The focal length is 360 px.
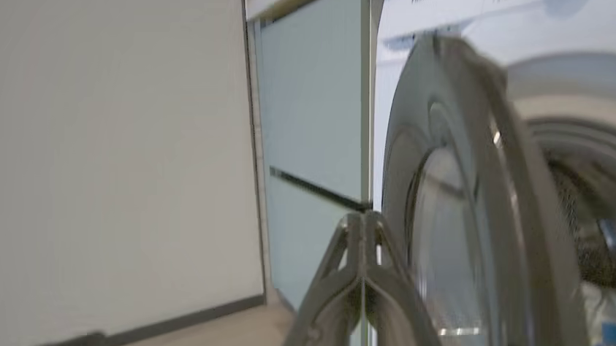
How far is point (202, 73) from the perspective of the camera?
1134mm

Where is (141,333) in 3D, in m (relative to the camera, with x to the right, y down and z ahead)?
(-0.516, 0.502, 1.191)

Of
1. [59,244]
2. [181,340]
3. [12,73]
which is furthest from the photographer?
[181,340]

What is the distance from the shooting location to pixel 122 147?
43.23 inches

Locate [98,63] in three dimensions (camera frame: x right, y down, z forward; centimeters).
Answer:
(-55.8, -29.5, 104.4)

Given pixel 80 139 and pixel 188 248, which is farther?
pixel 188 248

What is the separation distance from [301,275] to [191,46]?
742mm

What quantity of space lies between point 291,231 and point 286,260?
5.04 inches

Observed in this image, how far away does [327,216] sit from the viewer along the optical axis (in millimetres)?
831

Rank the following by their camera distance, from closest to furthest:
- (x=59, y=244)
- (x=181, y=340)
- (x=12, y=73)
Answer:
(x=12, y=73), (x=59, y=244), (x=181, y=340)

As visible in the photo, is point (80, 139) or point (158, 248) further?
point (158, 248)

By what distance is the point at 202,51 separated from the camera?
1.123 meters

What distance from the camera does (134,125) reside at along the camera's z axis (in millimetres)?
1099

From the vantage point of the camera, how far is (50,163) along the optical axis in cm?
104.4

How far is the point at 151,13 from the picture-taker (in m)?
1.064

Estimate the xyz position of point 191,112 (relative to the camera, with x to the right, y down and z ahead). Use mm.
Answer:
(-346, -181, 1140)

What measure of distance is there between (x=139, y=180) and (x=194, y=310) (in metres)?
0.459

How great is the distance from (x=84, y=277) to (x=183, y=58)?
0.695 metres

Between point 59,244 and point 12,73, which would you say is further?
point 59,244

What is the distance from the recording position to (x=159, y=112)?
111.2 cm

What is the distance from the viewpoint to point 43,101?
40.04 inches

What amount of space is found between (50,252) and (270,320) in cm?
67.7

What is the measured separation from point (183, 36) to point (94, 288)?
2.562ft
